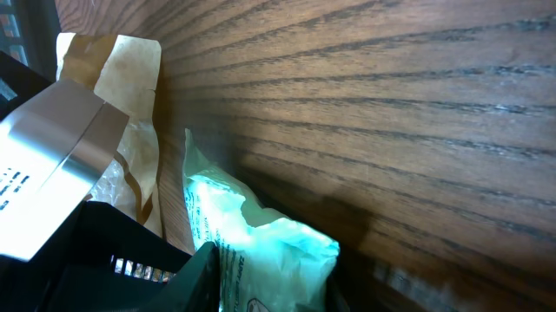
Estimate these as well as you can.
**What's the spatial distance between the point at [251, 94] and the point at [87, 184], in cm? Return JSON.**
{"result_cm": 6.1}

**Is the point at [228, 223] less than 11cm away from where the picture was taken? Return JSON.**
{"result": true}

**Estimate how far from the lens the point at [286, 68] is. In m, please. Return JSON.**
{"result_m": 0.091}

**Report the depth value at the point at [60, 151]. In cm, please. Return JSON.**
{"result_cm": 7.5}

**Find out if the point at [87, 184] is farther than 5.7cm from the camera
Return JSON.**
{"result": true}

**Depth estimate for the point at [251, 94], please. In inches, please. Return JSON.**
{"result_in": 4.2}

